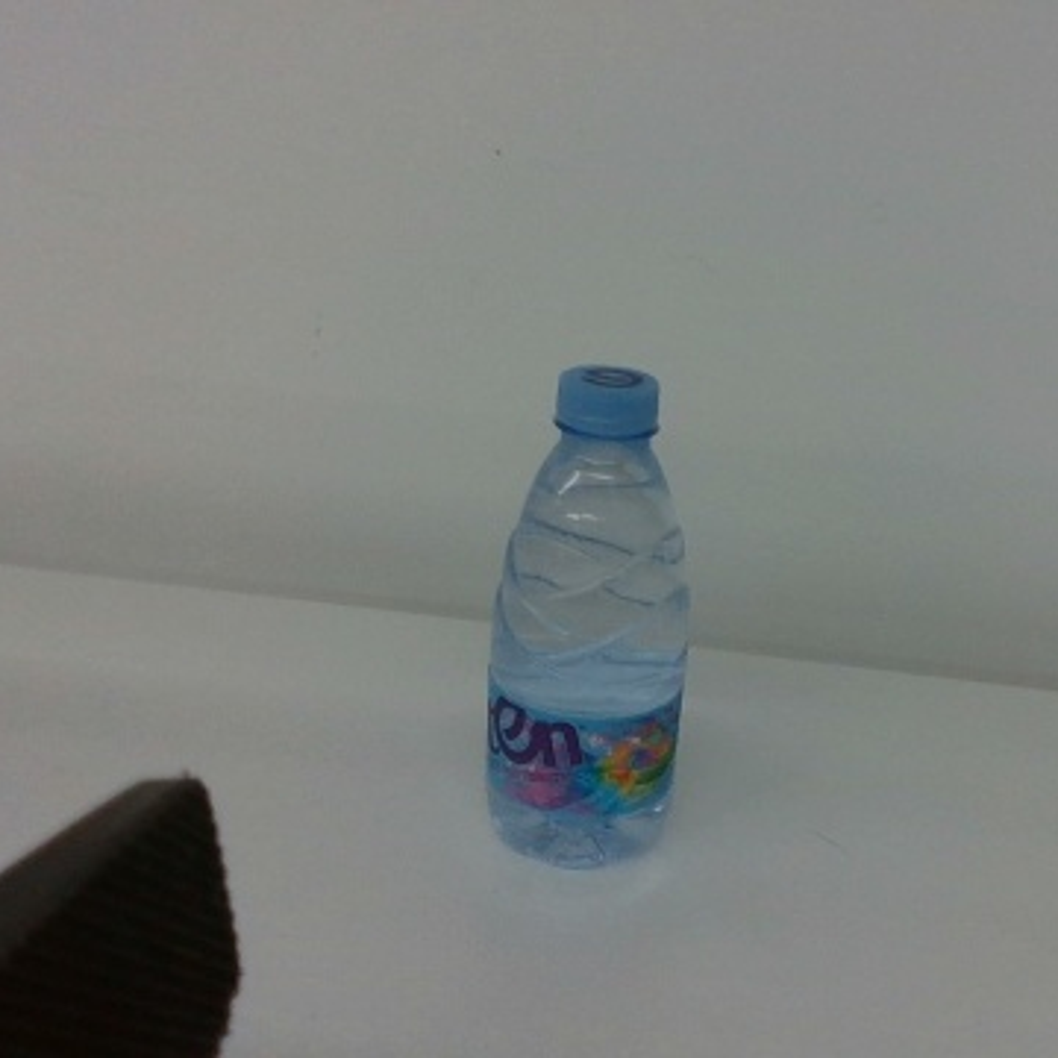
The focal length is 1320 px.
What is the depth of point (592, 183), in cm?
59.0
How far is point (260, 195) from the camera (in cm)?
60.3
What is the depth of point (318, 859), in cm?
43.9
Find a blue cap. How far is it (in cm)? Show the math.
Location: (603, 398)
Edge pixels: (560, 397), (657, 407)
Span in the image = √((657 − 560)² + (407 − 397)²) = 98 px
Actual span ≈ 2.9 cm
Distance = focal length × actual span ÷ span in the image = 1320 × 2.9 ÷ 98 = 39.1 cm
